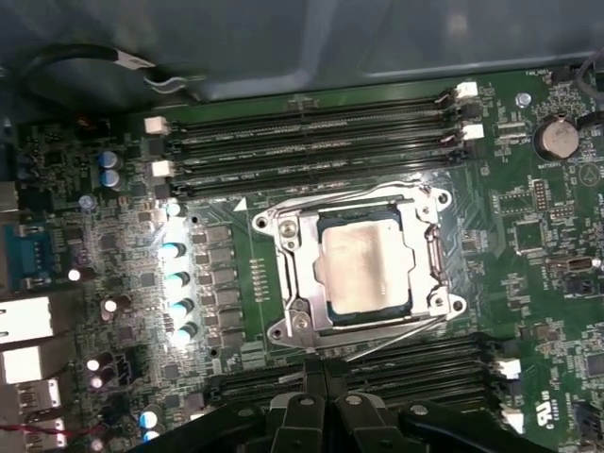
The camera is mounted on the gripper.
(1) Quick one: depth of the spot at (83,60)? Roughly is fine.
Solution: Roughly 13 centimeters.
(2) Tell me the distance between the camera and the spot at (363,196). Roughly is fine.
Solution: Roughly 19 centimeters from the viewpoint.
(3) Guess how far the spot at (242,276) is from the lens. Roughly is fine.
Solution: Depth: 19 centimeters.
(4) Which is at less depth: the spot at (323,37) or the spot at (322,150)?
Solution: Pretty sure it's the spot at (323,37).
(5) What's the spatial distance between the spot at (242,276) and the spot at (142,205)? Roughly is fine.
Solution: About 6 centimeters apart.
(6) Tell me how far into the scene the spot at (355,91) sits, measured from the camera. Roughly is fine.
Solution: Depth: 19 centimeters.
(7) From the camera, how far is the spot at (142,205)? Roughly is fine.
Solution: Looks like 18 centimeters.
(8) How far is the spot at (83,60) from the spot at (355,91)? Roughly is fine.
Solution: It's about 12 centimeters.
